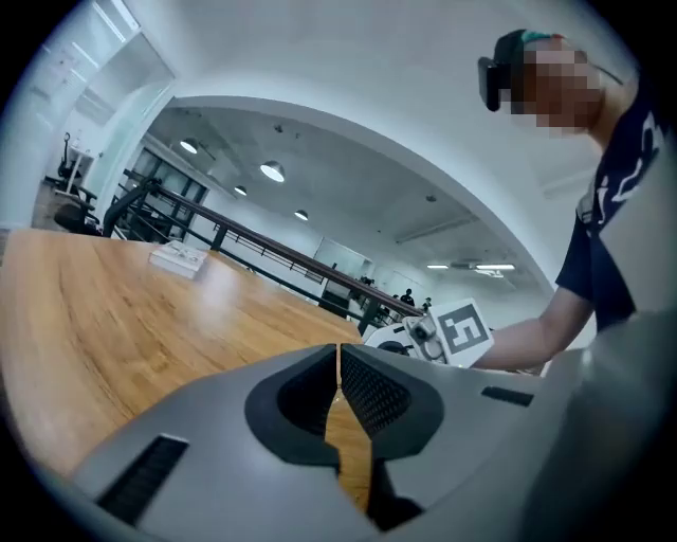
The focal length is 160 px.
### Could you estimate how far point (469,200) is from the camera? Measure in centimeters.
Roughly 119.2 centimeters.

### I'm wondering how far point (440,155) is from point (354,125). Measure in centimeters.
My estimate is 78.7 centimeters.

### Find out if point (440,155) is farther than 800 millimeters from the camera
yes

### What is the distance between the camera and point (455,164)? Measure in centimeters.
Close to 110.0 centimeters.

